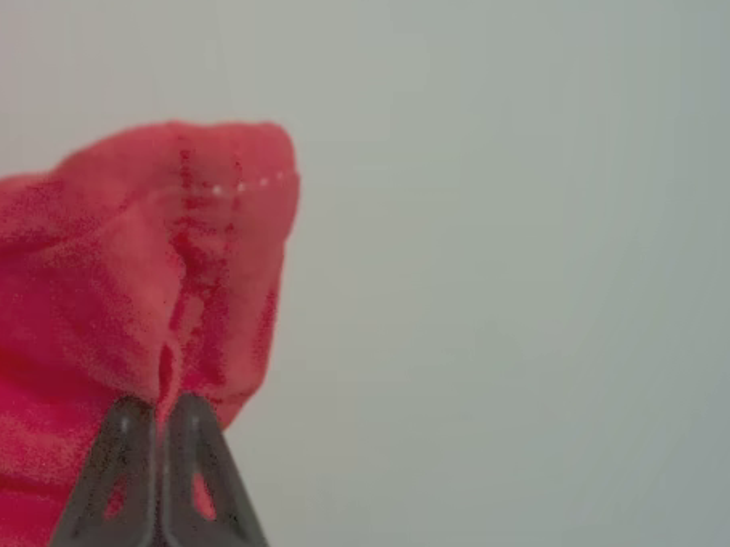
From the camera's point of view, how much farther is point (709, 397) than point (401, 127)? Use centimetres. No need to be exact. Return JSON. -> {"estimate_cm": 4}
Which of these two is further from the camera: point (709, 371), point (608, 8)? Return JSON. -> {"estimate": "point (709, 371)"}
From where this photo was taken, how far away is point (647, 233)? Use centimetres. No need to be exact. Return JSON. -> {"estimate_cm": 24}
Estimate the camera's range to point (716, 98). Use centimetres. No need to be exact. Return JSON. -> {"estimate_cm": 23}
